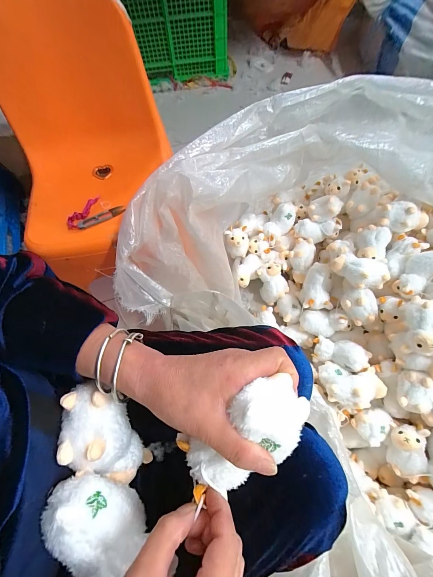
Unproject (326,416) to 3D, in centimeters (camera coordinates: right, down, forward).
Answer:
(17.7, 20.6, 43.1)

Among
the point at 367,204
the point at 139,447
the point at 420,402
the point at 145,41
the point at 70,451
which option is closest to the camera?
the point at 70,451

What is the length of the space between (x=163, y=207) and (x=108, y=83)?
0.30 m

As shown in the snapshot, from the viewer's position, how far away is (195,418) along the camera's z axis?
0.678 feet

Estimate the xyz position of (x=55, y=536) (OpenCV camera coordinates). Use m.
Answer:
(-0.130, 0.201, 0.214)

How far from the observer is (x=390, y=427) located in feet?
1.84

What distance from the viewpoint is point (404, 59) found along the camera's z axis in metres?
1.03

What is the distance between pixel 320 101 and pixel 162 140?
0.35 metres

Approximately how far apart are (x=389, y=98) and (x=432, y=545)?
2.839 ft

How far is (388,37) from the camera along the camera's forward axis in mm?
1054

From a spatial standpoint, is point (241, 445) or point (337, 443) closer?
point (241, 445)

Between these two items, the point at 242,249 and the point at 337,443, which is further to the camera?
the point at 242,249

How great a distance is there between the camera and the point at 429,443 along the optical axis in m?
0.54

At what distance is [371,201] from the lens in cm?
72.3

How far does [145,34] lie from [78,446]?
136.9 centimetres

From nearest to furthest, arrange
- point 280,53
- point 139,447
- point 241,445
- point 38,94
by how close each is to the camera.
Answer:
point 241,445, point 139,447, point 38,94, point 280,53

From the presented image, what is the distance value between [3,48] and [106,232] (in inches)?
15.35

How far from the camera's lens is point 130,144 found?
2.094 feet

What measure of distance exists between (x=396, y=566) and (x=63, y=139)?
3.313ft

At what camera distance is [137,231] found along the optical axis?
488 millimetres

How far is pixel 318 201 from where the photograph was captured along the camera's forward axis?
2.432 feet

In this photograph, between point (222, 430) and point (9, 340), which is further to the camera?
point (9, 340)

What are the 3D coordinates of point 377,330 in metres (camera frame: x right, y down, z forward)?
(0.395, 0.104, 0.664)
